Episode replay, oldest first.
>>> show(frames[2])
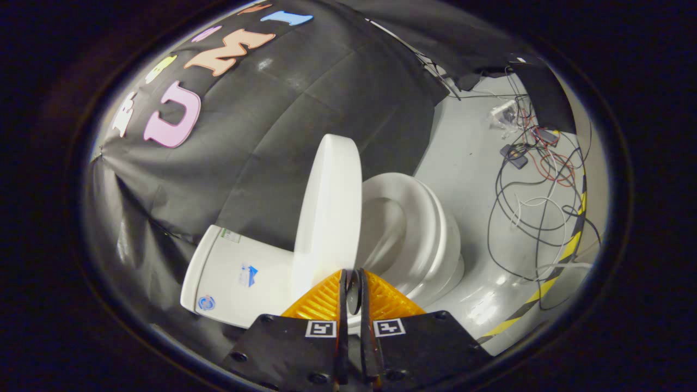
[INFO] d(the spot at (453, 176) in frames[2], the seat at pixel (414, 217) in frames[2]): 21.5 inches
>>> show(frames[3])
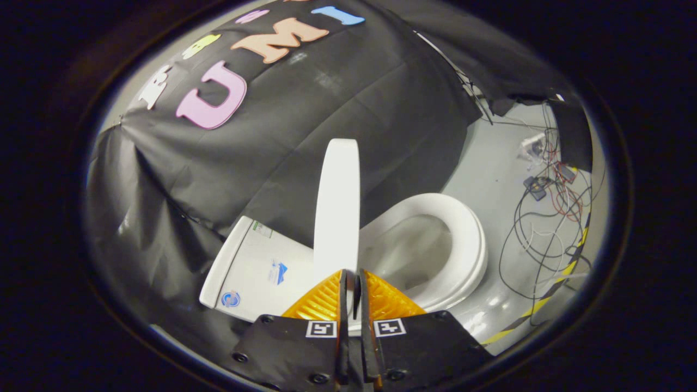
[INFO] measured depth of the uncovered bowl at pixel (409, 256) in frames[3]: 18.4 inches
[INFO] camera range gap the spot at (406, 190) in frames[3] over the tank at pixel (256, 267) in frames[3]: 16.2 inches
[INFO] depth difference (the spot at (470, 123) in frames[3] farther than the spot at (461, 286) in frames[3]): 23.7 inches
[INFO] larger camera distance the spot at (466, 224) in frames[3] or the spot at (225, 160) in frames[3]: The spot at (225, 160) in frames[3]
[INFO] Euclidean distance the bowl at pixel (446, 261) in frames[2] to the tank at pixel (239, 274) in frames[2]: 18.5 inches
